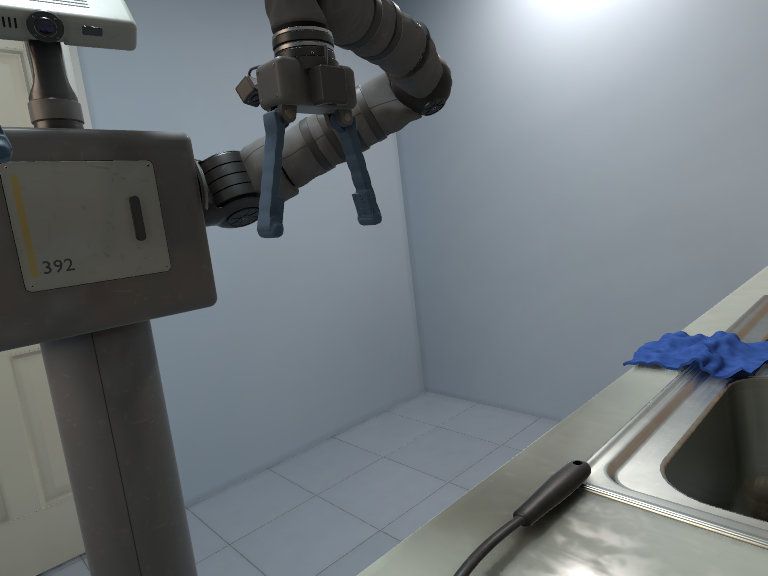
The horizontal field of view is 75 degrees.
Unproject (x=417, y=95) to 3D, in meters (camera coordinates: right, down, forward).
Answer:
(0.051, -0.294, 0.761)

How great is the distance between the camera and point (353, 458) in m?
2.434

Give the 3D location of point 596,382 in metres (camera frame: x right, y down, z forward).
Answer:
(1.016, 0.452, 2.381)

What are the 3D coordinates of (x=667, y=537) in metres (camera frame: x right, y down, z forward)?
(0.234, 0.206, 0.411)

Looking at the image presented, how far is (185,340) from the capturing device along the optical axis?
7.100 feet

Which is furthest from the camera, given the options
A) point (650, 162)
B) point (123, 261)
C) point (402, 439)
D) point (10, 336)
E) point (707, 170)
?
point (402, 439)

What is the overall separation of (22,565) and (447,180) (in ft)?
8.241

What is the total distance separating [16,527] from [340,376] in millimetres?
1497

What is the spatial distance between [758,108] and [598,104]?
57.6 centimetres

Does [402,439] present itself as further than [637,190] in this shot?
Yes

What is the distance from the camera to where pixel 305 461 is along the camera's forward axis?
2.463 metres

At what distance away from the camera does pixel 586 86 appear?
2.168 metres

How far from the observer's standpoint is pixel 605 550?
0.405 meters

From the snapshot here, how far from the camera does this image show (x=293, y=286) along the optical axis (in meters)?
2.537

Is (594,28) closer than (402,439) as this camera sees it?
Yes

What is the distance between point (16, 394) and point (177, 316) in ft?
2.016

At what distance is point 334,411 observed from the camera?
2734mm

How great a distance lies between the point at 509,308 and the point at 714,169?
1.116 meters

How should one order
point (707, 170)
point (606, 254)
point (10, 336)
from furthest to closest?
point (606, 254) → point (707, 170) → point (10, 336)

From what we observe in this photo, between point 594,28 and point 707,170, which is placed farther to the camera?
point 594,28

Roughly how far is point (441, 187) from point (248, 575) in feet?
6.834

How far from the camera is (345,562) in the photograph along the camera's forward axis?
169.5cm

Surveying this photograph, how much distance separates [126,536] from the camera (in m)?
0.739
